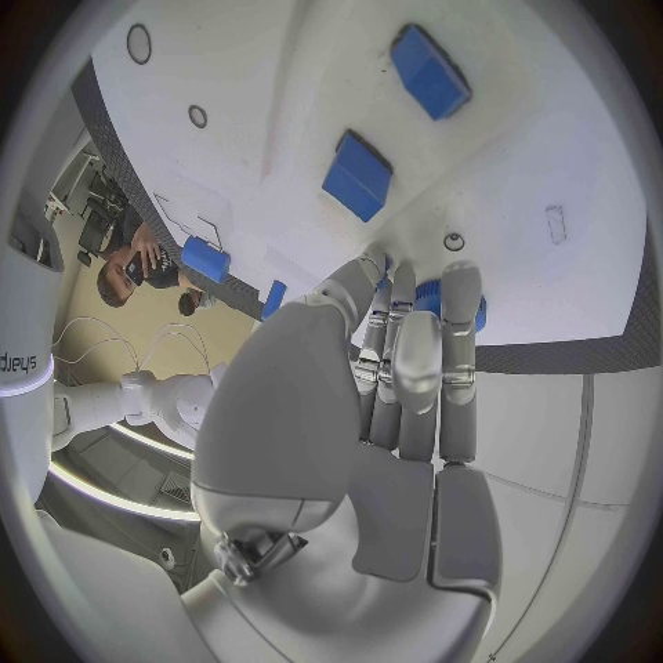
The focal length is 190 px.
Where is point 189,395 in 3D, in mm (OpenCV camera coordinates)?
(-250, 85, 260)

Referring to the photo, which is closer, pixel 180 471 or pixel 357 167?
pixel 357 167

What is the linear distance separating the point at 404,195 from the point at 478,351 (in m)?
0.19

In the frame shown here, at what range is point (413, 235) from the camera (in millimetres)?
95

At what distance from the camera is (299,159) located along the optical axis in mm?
72

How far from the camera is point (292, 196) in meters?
0.10

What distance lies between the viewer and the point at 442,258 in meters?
0.10

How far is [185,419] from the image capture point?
0.25 meters

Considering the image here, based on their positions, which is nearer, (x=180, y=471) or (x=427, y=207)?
(x=427, y=207)

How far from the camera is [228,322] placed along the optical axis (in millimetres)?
1583

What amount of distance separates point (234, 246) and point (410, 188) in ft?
0.63

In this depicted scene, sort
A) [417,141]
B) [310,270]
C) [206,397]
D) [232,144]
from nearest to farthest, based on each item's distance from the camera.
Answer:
[417,141] → [232,144] → [310,270] → [206,397]

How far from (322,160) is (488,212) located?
0.08m

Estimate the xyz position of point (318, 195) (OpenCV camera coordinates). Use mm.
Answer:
(-9, -59, 89)

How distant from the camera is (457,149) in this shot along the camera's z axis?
0.144 feet

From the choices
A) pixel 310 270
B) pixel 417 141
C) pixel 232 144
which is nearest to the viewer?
pixel 417 141

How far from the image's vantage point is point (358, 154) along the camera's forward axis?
0.183 ft

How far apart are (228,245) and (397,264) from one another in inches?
7.25

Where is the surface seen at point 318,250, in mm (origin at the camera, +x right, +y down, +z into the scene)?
(-13, -52, 138)

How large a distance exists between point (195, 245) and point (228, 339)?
1629 mm

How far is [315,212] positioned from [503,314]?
0.496 ft

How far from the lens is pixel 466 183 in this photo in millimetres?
56
